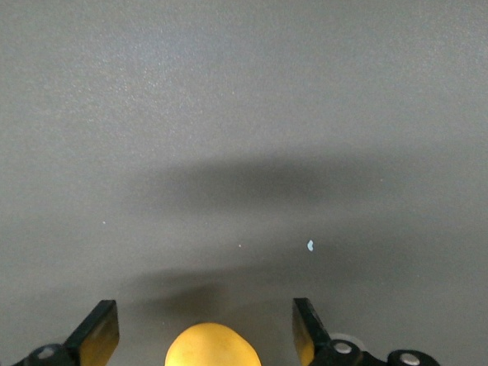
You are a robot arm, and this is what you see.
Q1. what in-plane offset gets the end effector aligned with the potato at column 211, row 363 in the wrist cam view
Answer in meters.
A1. Move 0.003 metres to the right and 0.022 metres down to align with the potato at column 211, row 363.

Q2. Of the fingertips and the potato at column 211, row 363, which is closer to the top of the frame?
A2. The fingertips are nearer the top of the frame than the potato at column 211, row 363.

